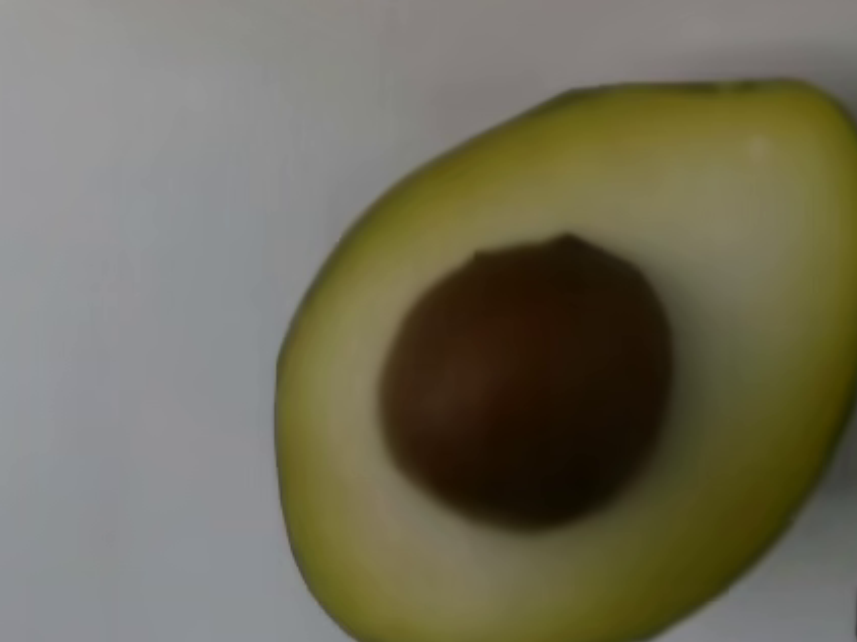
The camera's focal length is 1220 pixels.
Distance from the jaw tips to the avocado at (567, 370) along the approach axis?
0.029 m.

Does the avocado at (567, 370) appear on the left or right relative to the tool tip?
Right.

